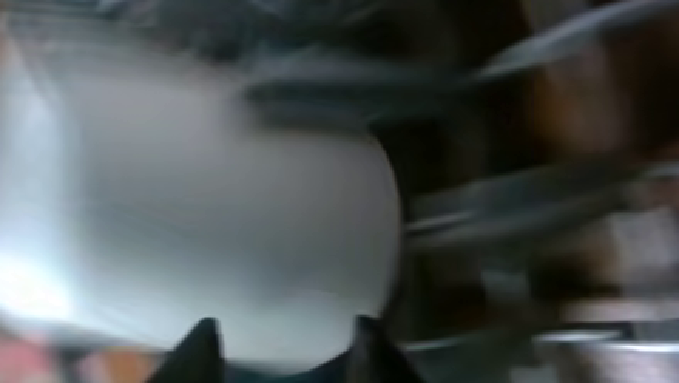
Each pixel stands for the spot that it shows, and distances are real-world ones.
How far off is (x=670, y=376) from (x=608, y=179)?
0.048 metres

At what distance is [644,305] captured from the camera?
134 mm

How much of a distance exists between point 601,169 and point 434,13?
6.5 cm

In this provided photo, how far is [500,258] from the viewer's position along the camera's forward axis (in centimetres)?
15.4

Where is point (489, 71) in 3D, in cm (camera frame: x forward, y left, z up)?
(15.0, -4.3, 3.5)

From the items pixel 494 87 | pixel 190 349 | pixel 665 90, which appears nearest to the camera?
pixel 190 349

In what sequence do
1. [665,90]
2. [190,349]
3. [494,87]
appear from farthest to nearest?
[494,87], [665,90], [190,349]

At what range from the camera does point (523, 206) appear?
0.146 m

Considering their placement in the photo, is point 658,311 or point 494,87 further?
point 494,87

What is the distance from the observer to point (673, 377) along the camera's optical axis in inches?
5.06

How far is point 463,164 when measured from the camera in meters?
0.159

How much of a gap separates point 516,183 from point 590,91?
3.0 cm

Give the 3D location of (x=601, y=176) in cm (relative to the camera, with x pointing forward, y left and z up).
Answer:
(13.4, -6.5, 0.4)

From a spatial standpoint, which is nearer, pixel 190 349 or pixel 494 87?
pixel 190 349

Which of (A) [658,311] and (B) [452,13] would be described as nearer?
(A) [658,311]

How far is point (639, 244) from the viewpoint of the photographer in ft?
0.423

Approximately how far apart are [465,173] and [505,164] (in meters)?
0.013

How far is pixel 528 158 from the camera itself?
14.8 cm

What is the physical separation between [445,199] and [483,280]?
27mm

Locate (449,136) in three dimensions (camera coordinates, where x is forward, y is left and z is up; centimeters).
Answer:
(16.1, -3.4, 1.7)

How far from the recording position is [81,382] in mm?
206

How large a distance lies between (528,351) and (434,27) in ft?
0.327

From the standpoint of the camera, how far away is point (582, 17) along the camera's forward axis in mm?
128
